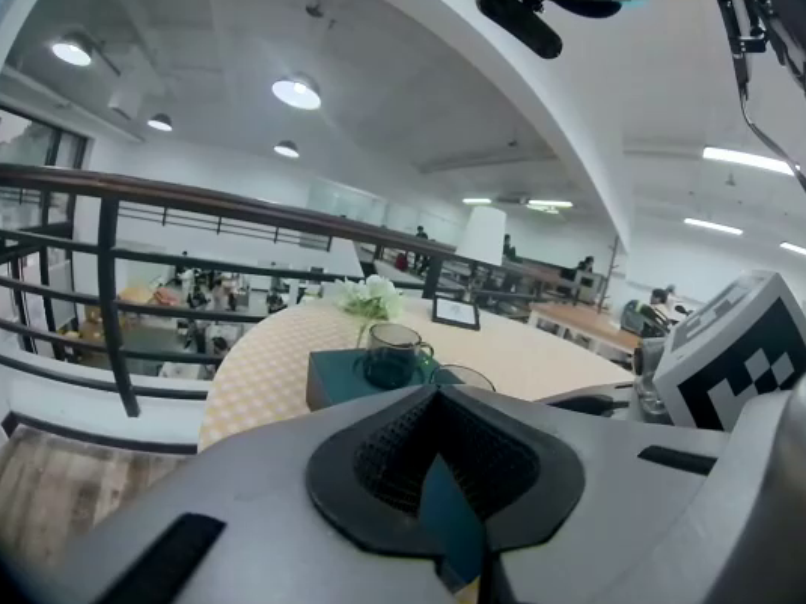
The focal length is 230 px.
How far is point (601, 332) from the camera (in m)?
1.13
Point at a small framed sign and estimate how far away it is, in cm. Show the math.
Location: (461, 314)
Endpoints: (433, 308), (478, 317)
Span in pixels = √((478 - 433)² + (317 - 308)²) = 46 px
Actual span ≈ 14.0 cm
Depth = focal length · actual span / span in pixels = 230 · 14.0 / 46 = 70.0 cm
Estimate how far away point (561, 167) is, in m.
3.71
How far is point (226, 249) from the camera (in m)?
3.66
